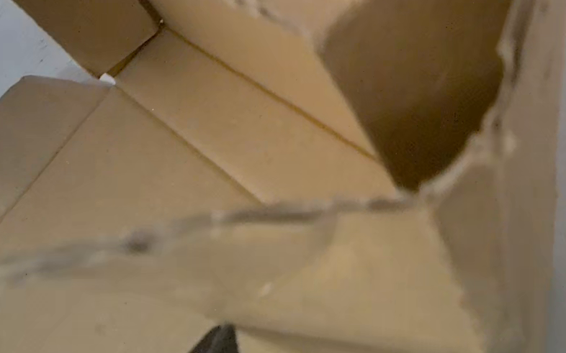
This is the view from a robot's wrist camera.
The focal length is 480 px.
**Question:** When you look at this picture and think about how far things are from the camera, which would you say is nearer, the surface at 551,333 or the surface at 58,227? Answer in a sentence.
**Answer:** For the surface at 551,333 versus the surface at 58,227, closer to the camera is the surface at 551,333.

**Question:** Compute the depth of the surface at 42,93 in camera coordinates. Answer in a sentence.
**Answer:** Measured from the camera, the surface at 42,93 is 35.2 cm away.

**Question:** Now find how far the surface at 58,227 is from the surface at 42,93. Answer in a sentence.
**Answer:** Measured in 3D, the distance from the surface at 42,93 to the surface at 58,227 is 9.4 cm.

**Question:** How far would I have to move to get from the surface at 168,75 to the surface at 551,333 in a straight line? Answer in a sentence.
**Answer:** In the real scene, the surface at 168,75 and the surface at 551,333 are separated by 24.0 cm, point to point.

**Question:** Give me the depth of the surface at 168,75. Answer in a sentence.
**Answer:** The camera's distance to the surface at 168,75 comes out to 31.0 cm.

